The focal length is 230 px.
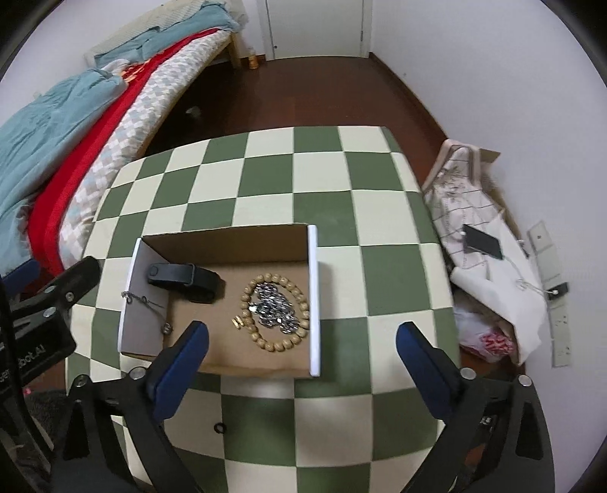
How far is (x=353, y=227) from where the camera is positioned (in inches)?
10.67

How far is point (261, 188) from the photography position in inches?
11.94

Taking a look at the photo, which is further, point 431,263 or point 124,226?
point 124,226

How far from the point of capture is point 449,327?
0.704 ft

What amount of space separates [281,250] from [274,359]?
109 millimetres

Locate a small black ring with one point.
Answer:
(219, 428)

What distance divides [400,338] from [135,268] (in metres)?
0.233

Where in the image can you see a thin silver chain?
(146,301)

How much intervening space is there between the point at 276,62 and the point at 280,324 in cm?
222.8

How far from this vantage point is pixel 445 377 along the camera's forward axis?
0.067 m

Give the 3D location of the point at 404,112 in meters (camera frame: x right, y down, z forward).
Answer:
(0.605, -0.860, 1.097)

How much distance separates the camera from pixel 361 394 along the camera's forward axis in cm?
19.6

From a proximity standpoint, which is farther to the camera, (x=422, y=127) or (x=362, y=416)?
(x=422, y=127)

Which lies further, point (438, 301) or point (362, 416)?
point (438, 301)

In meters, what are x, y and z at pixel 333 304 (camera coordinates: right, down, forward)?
(0.032, 0.048, 0.236)

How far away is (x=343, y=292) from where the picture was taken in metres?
0.240

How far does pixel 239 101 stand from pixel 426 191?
49.13 inches

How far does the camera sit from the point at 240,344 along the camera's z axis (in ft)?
0.732

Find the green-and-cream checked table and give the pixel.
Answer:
(273, 178)

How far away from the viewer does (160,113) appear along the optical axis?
1.783ft

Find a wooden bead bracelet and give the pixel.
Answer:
(305, 306)

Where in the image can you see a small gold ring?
(238, 322)
